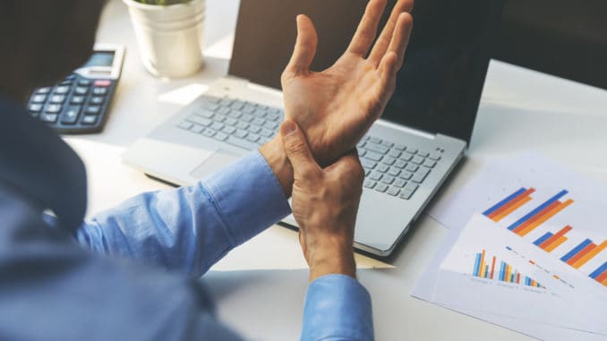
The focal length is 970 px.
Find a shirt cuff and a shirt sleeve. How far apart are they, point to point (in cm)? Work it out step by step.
Shirt cuff: at (248, 197), depth: about 106.0 cm
Shirt sleeve: at (191, 219), depth: about 104.8 cm
Difference in the image plane: about 6.6 cm
Depth difference = 106.0 - 104.8 = 1.2 cm
Total distance = sqrt(difference in the image plane^2 + depth difference^2) = sqrt(6.6^2 + 1.2^2) = 6.7 cm
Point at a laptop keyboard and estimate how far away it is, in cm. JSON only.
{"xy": [267, 123], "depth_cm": 123.7}
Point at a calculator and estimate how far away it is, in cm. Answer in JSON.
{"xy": [81, 94], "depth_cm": 127.5}
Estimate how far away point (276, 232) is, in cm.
110.0
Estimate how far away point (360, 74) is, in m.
1.12
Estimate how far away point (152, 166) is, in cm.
116.3
